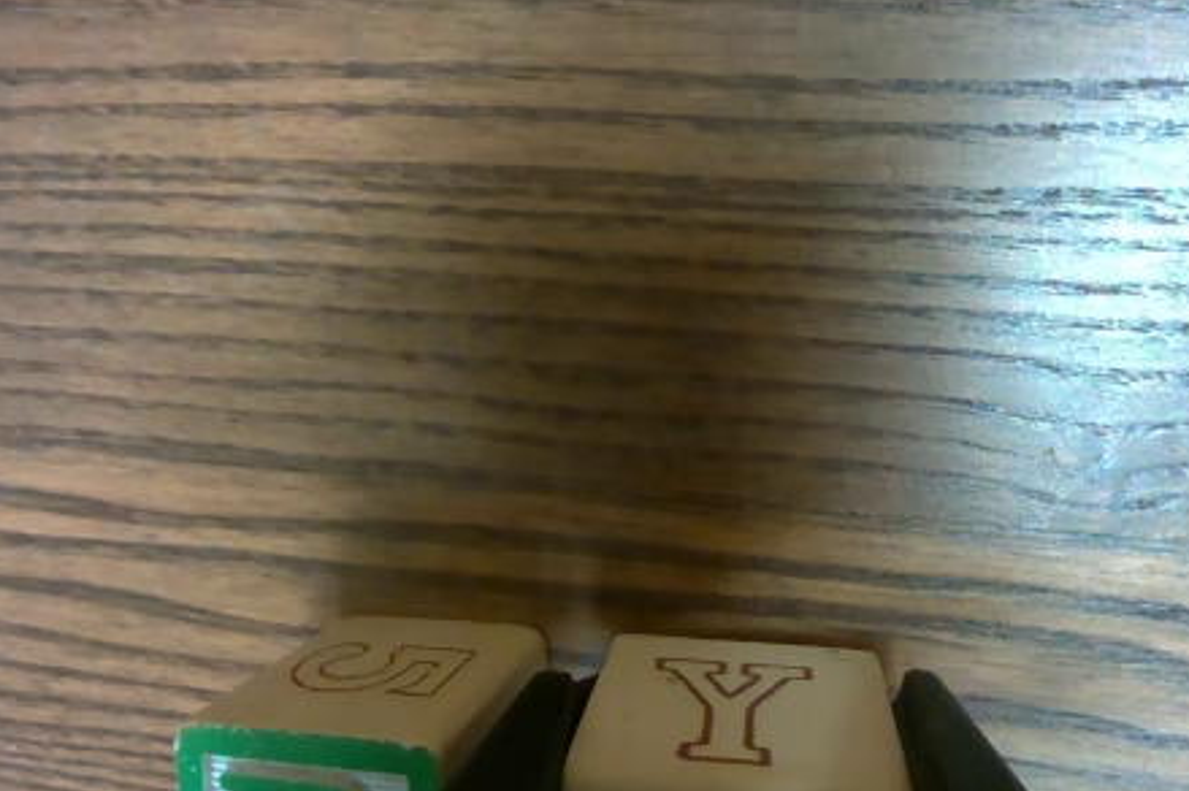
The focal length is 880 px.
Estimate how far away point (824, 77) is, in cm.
9.8
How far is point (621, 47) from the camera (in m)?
0.101
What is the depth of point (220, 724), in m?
0.088
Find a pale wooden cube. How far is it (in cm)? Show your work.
Location: (738, 776)
Endpoints: (567, 769), (903, 769)
Span in pixels = 903 - 567 = 336 px
Physical span ~ 3.0 cm
Depth = focal length * physical span / span in pixels = 880 * 3.0 / 336 = 7.9 cm
